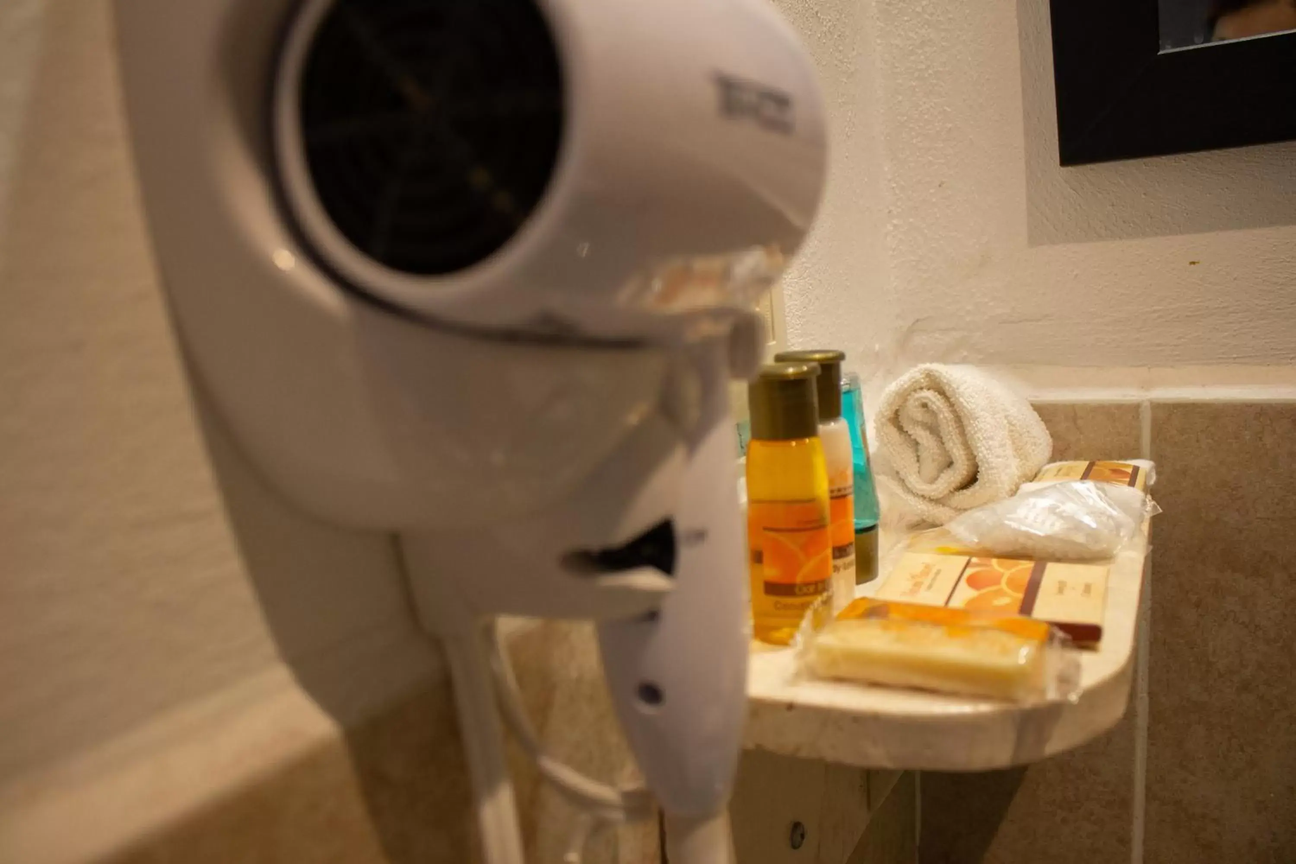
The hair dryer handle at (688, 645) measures 3.3 centimetres across.
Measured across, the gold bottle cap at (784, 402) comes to 2.3 centimetres.
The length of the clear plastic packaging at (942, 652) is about 8.1 centimetres.
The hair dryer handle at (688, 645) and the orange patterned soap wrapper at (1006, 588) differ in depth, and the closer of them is the hair dryer handle.
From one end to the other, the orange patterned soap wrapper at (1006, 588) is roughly 8.0 centimetres.
